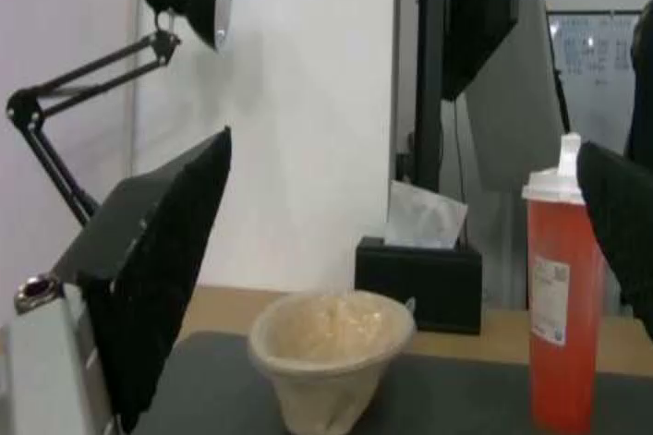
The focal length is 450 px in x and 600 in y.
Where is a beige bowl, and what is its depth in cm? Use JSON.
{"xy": [323, 346], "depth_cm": 49.6}
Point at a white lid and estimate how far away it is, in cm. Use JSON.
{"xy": [554, 185], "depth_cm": 42.2}
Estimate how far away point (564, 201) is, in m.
0.405
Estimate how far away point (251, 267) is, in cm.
90.1
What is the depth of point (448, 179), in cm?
289.8
